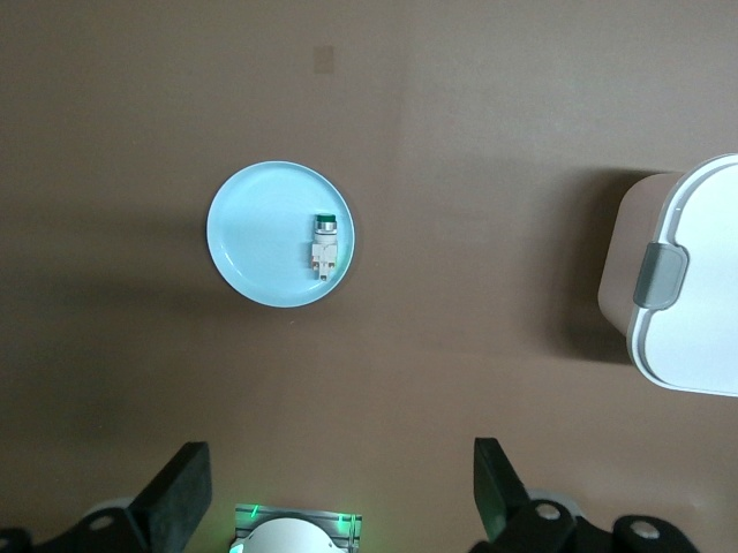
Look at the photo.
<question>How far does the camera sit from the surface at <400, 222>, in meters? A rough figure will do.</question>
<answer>0.57 m</answer>
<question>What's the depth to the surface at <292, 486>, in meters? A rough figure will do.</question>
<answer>0.68 m</answer>
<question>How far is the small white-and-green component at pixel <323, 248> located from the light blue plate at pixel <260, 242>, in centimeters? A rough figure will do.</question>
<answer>9 cm</answer>
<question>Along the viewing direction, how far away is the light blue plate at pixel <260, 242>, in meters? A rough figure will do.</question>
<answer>0.58 m</answer>
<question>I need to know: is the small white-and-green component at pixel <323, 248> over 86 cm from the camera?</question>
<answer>no</answer>
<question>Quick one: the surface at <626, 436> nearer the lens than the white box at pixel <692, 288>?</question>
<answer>no</answer>
